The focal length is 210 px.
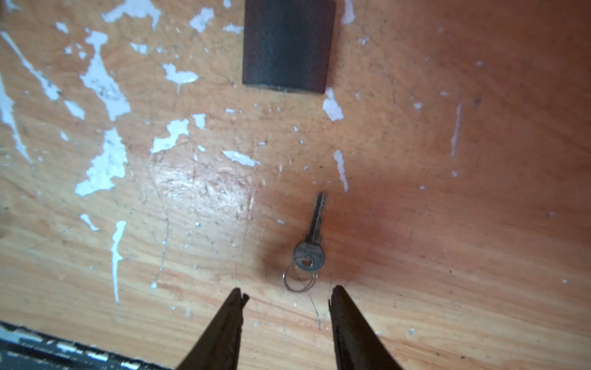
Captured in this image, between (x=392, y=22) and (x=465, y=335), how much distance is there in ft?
0.520

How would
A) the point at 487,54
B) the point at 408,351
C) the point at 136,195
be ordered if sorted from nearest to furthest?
the point at 487,54
the point at 136,195
the point at 408,351

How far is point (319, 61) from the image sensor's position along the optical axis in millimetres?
76

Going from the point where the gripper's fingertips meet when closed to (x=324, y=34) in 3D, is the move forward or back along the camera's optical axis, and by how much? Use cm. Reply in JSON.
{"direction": "back", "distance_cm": 2.0}

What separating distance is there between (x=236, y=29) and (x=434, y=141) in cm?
9.5

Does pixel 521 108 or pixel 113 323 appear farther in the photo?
pixel 113 323

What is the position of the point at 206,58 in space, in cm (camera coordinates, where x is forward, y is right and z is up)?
(8.6, -3.4, 4.7)

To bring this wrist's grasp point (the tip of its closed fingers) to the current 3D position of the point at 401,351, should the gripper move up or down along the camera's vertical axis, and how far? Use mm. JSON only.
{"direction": "down", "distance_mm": 46}

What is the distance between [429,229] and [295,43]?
10.0 cm

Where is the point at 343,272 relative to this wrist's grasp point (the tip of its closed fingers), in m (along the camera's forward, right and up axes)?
(0.016, 0.031, 0.004)

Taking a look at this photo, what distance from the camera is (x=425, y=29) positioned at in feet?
0.266

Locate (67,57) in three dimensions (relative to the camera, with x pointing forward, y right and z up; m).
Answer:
(0.087, -0.093, 0.048)

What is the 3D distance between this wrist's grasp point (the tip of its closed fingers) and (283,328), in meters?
0.042

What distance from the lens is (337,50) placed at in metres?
0.084

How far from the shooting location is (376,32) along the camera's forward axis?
0.268 feet

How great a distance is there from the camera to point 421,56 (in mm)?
83

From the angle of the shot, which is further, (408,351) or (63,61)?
(408,351)

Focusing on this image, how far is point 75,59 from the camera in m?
0.088

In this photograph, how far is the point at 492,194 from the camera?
9.7 centimetres

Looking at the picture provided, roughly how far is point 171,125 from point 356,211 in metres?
0.094

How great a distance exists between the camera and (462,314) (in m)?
0.115

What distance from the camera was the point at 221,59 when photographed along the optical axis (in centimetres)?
8.6

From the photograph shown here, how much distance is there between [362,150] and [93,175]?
12.9 centimetres

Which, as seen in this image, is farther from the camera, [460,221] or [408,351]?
[408,351]

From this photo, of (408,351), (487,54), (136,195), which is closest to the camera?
(487,54)

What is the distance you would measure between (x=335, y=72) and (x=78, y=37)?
0.351 ft

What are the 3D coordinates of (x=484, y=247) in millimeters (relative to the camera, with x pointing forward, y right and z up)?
(104, 99, -32)
